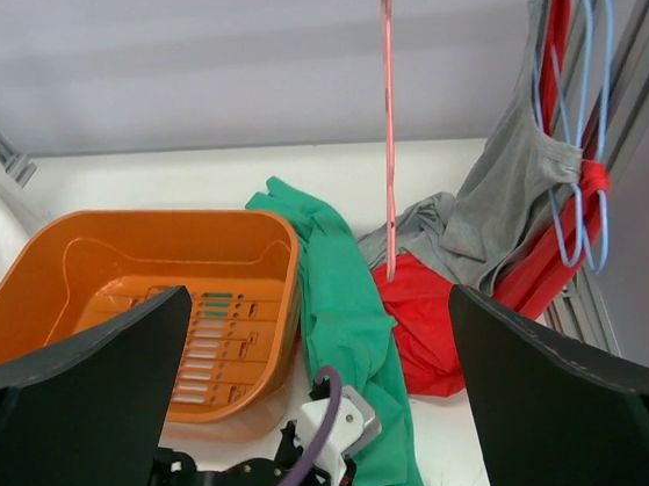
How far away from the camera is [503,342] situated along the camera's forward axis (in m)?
0.108

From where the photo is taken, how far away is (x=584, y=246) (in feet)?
1.123

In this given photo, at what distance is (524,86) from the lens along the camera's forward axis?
0.493m

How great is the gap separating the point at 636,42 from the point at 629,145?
10.7 cm

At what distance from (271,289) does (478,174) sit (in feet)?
1.115

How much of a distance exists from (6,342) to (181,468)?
39.4 cm

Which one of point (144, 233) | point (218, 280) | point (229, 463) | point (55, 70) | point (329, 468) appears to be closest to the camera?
point (329, 468)

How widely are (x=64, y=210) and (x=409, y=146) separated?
2.294ft

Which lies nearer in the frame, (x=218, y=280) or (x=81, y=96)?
(x=218, y=280)

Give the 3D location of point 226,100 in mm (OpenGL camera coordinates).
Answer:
(-193, 282, -892)

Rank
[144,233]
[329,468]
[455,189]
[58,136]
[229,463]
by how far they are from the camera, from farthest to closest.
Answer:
[58,136] > [455,189] > [144,233] > [229,463] > [329,468]

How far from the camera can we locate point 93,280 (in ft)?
2.317

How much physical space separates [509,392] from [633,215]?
1.933ft

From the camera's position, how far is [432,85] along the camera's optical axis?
32.65 inches

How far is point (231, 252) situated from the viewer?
0.654m

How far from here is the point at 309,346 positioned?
53.6 cm

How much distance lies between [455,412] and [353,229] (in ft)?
1.099

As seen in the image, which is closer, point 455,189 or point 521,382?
point 521,382

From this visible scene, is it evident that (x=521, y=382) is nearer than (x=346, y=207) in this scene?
Yes

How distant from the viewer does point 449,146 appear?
875 mm

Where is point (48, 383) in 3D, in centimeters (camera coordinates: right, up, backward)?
(-4.6, -2.4, -7.5)

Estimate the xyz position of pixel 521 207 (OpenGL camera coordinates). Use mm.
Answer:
(222, 40, -508)

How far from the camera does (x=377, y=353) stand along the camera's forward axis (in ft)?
1.795
